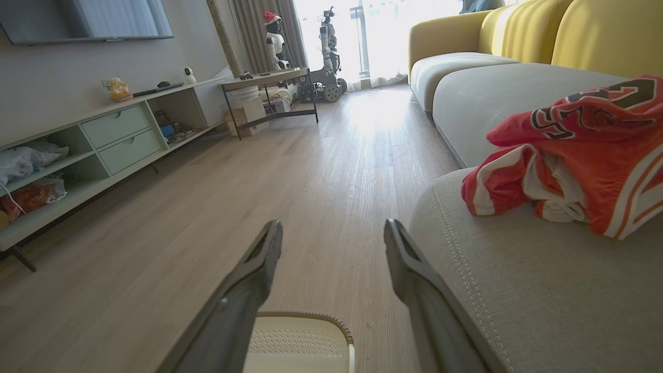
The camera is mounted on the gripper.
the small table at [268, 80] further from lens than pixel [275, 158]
Yes
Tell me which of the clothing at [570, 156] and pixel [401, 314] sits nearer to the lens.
clothing at [570, 156]
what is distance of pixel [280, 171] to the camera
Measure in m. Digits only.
1.56
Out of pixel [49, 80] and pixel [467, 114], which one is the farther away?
pixel [49, 80]
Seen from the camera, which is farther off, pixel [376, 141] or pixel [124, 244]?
pixel [376, 141]
